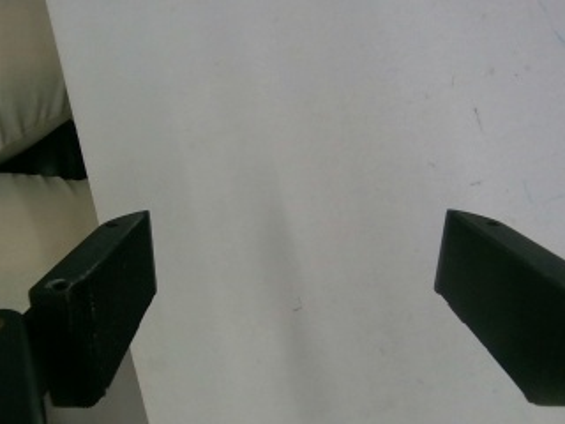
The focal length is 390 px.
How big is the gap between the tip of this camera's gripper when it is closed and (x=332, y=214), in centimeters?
11.6

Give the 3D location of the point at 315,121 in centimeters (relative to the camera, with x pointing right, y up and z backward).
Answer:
(1.9, 5.5, -23.2)

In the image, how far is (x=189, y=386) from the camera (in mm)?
213

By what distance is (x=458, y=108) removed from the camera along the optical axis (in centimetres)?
23.5

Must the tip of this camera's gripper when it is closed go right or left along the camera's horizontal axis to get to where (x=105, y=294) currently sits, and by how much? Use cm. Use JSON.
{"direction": "left", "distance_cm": 3.7}

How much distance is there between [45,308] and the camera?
0.063 m

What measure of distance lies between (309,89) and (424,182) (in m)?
0.088

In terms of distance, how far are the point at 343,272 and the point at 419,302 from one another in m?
0.046

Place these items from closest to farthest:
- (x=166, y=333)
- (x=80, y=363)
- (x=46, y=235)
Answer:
(x=80, y=363), (x=166, y=333), (x=46, y=235)

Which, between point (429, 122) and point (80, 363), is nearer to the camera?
point (80, 363)

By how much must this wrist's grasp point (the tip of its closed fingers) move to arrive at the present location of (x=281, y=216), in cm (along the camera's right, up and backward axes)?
(-0.3, 0.4, -11.2)

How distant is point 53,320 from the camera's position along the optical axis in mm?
64

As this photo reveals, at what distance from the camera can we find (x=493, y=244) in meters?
0.084

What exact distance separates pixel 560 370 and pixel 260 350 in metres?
0.166

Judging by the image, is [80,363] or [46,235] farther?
[46,235]

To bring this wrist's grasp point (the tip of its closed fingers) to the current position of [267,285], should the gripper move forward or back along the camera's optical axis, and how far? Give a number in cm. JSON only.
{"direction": "forward", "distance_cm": 10.8}

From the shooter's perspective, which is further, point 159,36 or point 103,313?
point 159,36

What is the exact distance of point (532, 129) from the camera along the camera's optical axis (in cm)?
23.6

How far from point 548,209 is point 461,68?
0.098 m

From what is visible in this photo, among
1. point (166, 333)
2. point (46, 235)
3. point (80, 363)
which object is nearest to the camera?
point (80, 363)

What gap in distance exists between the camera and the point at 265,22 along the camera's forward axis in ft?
0.778

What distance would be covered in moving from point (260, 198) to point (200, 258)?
4.9 cm

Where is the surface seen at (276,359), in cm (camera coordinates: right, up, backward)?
(-0.4, -8.3, -21.6)

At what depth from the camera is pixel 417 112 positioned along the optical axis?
9.23 inches

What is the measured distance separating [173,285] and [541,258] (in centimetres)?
18.4

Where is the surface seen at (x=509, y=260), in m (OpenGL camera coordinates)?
(0.046, -0.010, -0.080)

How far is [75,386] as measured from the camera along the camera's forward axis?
68 mm
